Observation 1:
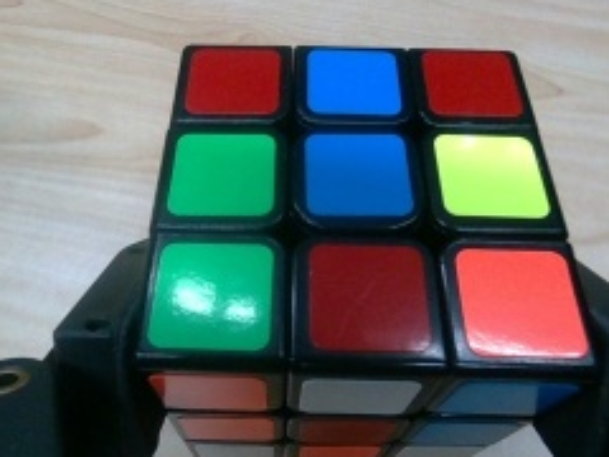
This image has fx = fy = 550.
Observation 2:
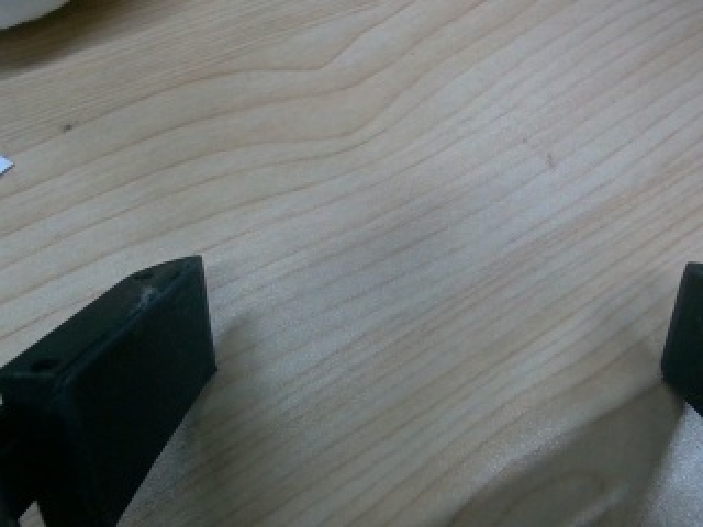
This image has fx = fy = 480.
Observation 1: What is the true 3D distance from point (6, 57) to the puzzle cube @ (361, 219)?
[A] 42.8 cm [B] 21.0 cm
B
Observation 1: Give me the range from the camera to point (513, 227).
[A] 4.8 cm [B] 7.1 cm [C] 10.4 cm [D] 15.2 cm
B
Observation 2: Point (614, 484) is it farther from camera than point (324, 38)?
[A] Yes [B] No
B
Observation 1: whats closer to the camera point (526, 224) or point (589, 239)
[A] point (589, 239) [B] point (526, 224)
B
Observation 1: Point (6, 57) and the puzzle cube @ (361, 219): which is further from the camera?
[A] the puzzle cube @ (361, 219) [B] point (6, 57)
B
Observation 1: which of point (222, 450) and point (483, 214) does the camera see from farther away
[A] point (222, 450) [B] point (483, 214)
A
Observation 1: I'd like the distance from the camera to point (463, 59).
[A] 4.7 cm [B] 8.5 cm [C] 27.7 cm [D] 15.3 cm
B
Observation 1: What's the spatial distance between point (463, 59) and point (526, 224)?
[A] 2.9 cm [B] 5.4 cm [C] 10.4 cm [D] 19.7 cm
A
